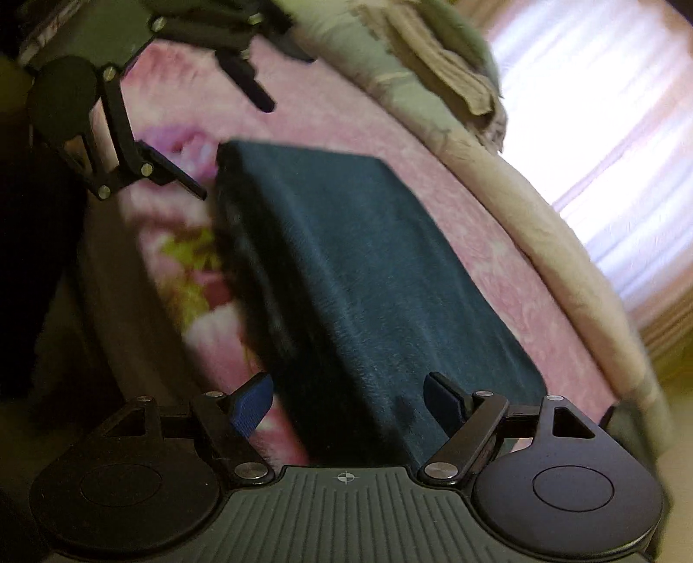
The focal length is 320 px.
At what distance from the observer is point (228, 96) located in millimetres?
356

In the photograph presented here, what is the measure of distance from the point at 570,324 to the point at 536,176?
1.151 metres

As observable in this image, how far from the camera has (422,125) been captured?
74.5cm

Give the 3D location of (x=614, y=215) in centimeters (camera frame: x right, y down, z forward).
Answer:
(140.8, -40.3, 120.1)

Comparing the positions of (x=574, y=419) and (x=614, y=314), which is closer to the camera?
(x=574, y=419)

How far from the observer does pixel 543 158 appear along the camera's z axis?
1379 millimetres

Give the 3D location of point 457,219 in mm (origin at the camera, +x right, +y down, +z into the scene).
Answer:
(206, -133, 545)

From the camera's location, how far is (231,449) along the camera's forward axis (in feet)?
0.203

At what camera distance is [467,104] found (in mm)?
772

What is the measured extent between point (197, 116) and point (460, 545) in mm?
388

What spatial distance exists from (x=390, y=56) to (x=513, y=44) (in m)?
1.069

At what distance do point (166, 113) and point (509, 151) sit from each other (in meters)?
1.741

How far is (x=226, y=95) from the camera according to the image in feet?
1.162

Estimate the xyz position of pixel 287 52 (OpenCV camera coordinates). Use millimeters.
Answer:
(-141, -621, 658)

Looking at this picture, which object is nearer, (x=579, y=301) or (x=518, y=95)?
(x=579, y=301)

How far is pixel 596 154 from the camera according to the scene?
1172 millimetres

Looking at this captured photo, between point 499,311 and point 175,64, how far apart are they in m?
0.595

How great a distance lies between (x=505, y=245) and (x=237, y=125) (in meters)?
0.584

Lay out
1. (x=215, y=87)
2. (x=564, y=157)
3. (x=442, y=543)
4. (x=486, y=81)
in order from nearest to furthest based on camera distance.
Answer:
(x=442, y=543)
(x=215, y=87)
(x=486, y=81)
(x=564, y=157)

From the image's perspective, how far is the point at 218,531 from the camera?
3.8cm

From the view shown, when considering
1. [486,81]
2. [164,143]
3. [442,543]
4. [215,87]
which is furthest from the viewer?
[486,81]

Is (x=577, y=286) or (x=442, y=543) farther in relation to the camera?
(x=577, y=286)

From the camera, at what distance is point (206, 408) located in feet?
0.257
